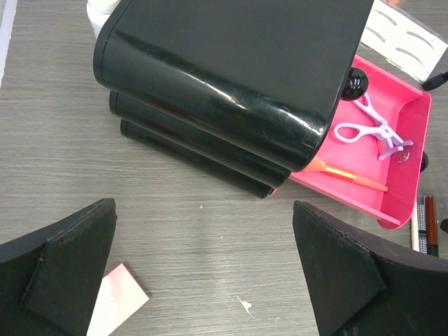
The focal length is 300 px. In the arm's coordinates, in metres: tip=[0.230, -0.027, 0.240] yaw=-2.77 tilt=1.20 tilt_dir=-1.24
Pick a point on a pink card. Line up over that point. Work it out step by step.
Pink card: at (119, 301)
Spot straight below the gripper: (189, 244)
Error right in the image: about -0.077 m
Error up in the image: about -0.062 m
Image right, in the arm's axes = (cos(yaw), sin(yaw)) = (cos(-2.77), sin(-2.77)) = (-0.932, -0.363)
Image up, in the arm's axes = (-sin(yaw), cos(yaw)) = (0.363, -0.932)
Move = error right * image right + error up * image up = -0.077 * (-0.932, -0.363) + (-0.062) * (0.363, -0.932) = (0.049, 0.086) m
New position = tip + move = (0.230, -0.027) + (0.049, 0.086) = (0.279, 0.059) m
Length of the move = sqrt(0.049^2 + 0.086^2) = 0.099 m
Lined up before moving (within 0.02 m)? 0.099 >= 0.02, so no
